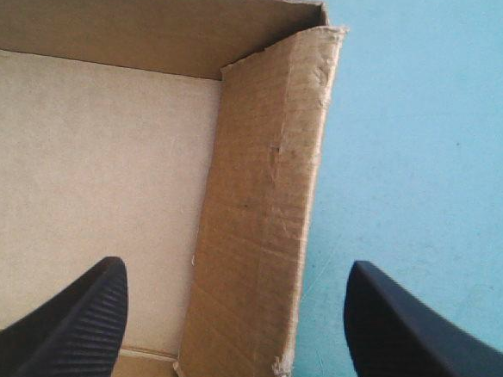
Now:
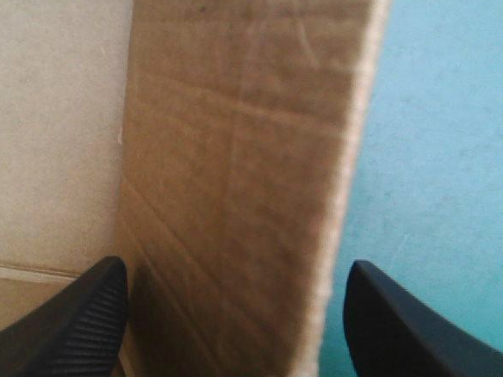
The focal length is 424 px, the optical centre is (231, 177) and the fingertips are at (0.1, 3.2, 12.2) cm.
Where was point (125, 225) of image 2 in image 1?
[196, 312]
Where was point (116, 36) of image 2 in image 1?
[190, 203]
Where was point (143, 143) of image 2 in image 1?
[210, 264]
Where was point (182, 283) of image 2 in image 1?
[235, 333]
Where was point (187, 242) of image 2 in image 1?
[237, 312]
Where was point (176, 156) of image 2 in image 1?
[231, 270]
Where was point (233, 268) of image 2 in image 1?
[260, 318]
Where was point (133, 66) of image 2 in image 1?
[204, 223]
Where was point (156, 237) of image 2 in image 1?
[218, 314]
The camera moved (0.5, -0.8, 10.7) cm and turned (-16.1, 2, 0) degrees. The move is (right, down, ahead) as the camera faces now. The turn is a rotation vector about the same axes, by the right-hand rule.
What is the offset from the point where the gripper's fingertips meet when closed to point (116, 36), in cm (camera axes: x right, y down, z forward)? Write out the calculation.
Same point in image 1: (190, 203)
Lens distortion: small
With the camera's turn undone = (190, 203) rotated by (16.1, -2, 0) degrees = (174, 82)
Disparity in x = 174 - 116 = 58 px
Pixels from centre = 174 - 231 = -57 px
Depth = (focal length * move right - pixels from centre * move ahead) / disparity = (424 * 0.5 - (-57) * 10.7) / 58 = (212 - (-609.9)) / 58 = 821.9 / 58 = 14.2 cm
Right of the camera = (x - centre x) * depth / focal length = (116 - 231) * 14.2 / 424 = -3.9 cm
Down from the camera = (y - centre y) * depth / focal length = (36 - 177) * 14.2 / 424 = -4.7 cm
From the fingertips = (right, down, depth) - fingertips = (-3.9, -4.7, 14.2) - (0.1, 3.2, 12.2) = (-4.0, -7.9, 2.0) cm
Between the fingers? no
